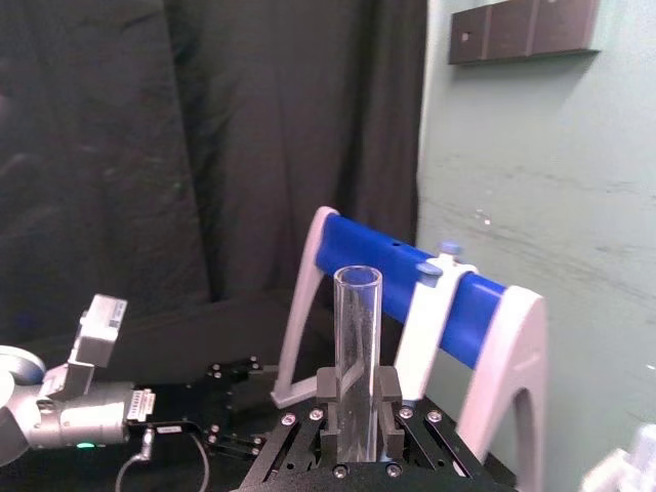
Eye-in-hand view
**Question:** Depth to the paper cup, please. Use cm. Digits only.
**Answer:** No paper cup in this image.

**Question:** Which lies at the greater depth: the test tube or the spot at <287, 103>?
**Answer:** spot at <287, 103>

